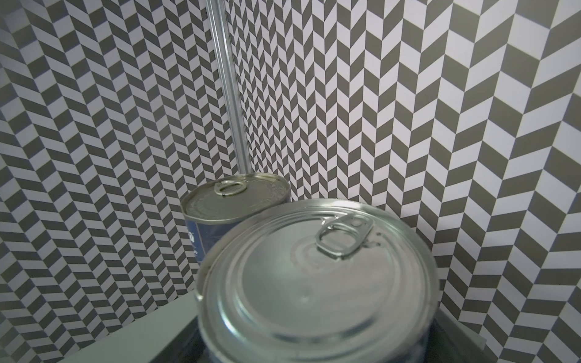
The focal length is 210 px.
the depth at point (430, 16)?
1: 4 in
2: 2 in
3: 5 in
4: 8 in
4: 8 in
Which is closer to the camera if you compare point (487, 294) and point (166, 296)?
1: point (487, 294)
2: point (166, 296)
1: point (487, 294)
depth from camera for point (367, 61)
1: 11 in
2: 5 in
3: 2 in
1: 11 in
Straight-line distance, point (166, 296) to point (430, 16)?
1: 32 in
2: 67 in
3: 98 in
4: 46 in
1: 32 in
distance camera point (377, 79)
1: 15 in
2: 7 in
3: 23 in
4: 11 in
4: 11 in
